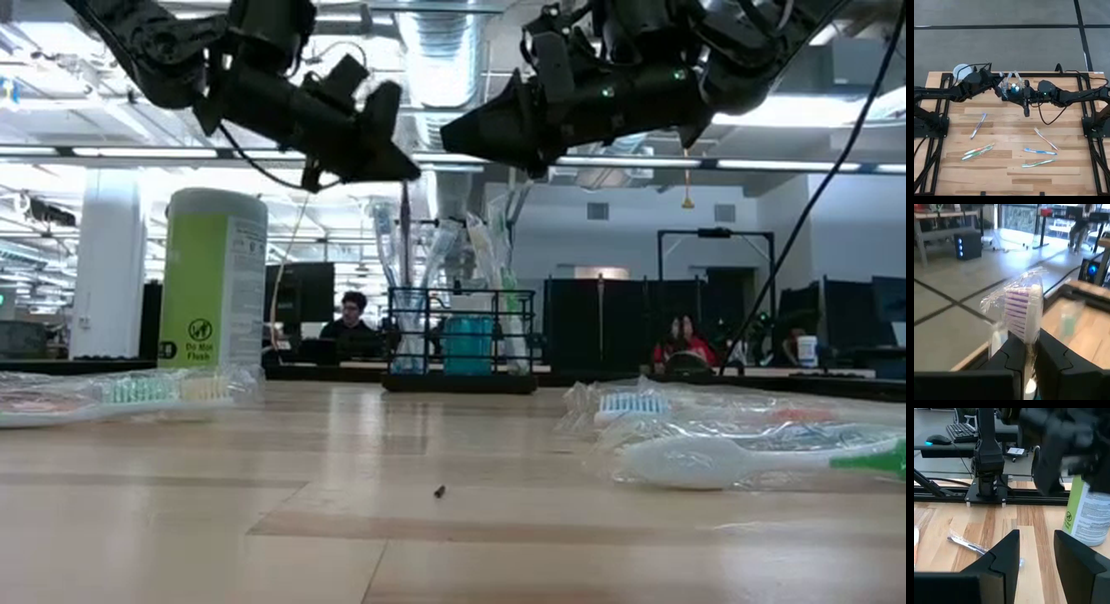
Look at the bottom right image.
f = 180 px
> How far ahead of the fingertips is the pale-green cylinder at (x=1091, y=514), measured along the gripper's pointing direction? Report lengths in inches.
10 in
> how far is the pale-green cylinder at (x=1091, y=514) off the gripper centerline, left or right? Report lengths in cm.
Right 14 cm
